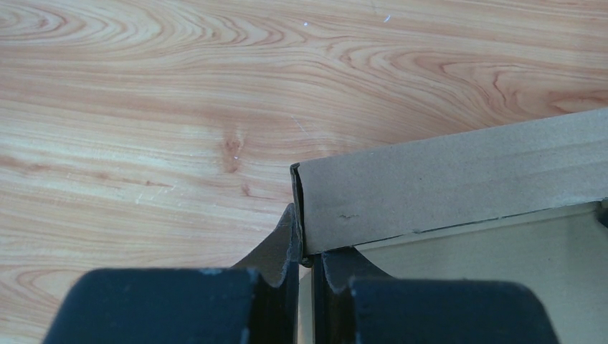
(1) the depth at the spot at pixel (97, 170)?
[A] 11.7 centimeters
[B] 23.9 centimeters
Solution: [B]
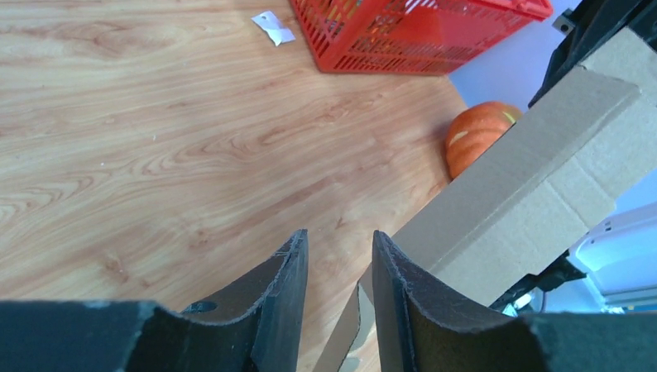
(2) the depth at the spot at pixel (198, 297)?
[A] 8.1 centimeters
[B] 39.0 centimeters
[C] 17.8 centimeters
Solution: [B]
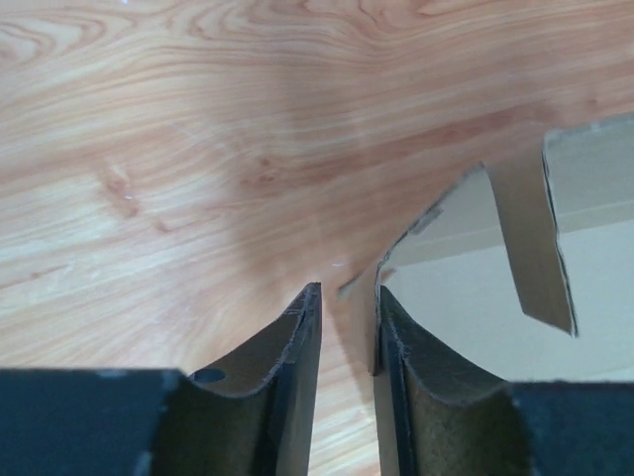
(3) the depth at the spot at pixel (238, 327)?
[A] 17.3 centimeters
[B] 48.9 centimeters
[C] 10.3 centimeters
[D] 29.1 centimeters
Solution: [D]
